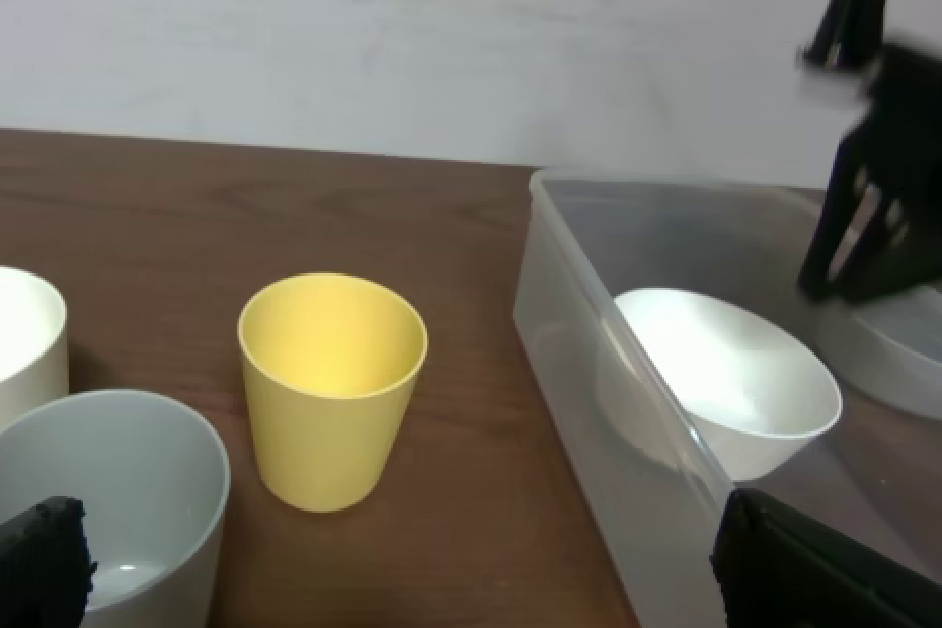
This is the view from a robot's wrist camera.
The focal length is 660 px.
<question>Cutting the print down the middle and keeping only the right piece, would you still have most of the white bowl at (752,383)?</question>
<answer>yes</answer>
<question>Which half of a non-mirrored copy of this photo contains the white bowl at (752,383), left or right?</question>
<answer>right</answer>
